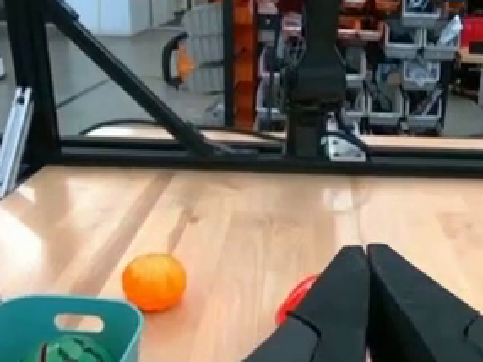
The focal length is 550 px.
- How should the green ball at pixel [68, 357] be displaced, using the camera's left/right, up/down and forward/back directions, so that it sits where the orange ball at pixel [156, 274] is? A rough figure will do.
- right: 12 mm / up: 22 mm / forward: 136 mm
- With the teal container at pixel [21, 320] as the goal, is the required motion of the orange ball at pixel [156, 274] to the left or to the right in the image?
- left
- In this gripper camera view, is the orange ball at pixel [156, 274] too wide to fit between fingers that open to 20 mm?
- yes
